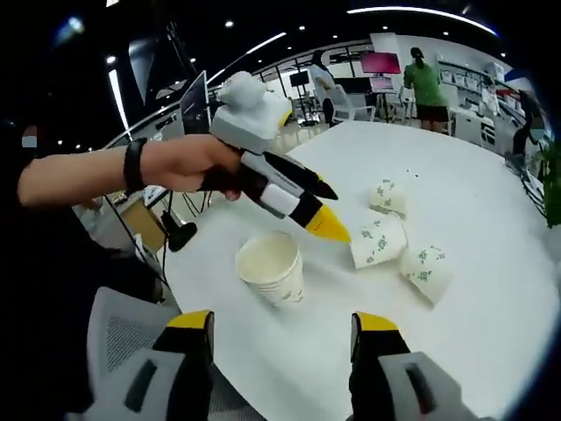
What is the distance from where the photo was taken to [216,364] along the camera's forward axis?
0.651ft

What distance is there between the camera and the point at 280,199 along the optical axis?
162 mm

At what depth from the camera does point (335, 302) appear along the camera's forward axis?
0.772ft

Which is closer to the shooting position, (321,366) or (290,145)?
(321,366)

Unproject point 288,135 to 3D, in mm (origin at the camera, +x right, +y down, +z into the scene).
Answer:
(152, -1876, 3592)

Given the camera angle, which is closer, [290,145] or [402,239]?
[402,239]

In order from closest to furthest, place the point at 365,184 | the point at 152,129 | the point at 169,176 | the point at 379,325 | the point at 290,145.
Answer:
the point at 379,325
the point at 169,176
the point at 365,184
the point at 290,145
the point at 152,129

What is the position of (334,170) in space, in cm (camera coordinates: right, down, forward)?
(15.7, -15.8, 51.5)

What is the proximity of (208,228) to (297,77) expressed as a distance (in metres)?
3.994

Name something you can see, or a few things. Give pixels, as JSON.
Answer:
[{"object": "grey mesh chair", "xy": [123, 333]}]

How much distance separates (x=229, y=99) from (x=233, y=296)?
0.283 metres

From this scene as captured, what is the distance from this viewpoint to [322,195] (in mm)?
264

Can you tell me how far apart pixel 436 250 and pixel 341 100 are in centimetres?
208.2

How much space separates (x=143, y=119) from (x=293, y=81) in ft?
14.034

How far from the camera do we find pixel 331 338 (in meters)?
0.196

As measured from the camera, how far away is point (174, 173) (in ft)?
0.541

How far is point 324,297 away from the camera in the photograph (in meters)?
0.245

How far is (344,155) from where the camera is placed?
1.914ft
